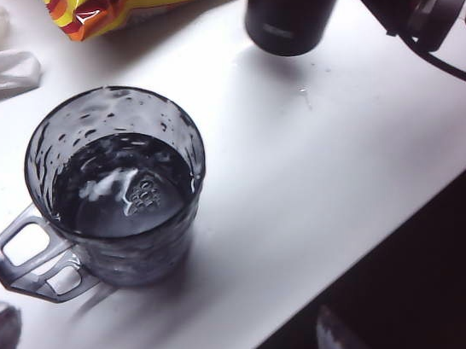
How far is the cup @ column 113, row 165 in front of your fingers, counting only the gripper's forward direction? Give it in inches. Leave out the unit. 5.0
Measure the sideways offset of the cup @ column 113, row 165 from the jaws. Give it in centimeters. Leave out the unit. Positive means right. -4.2
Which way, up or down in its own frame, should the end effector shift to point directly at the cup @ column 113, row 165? down
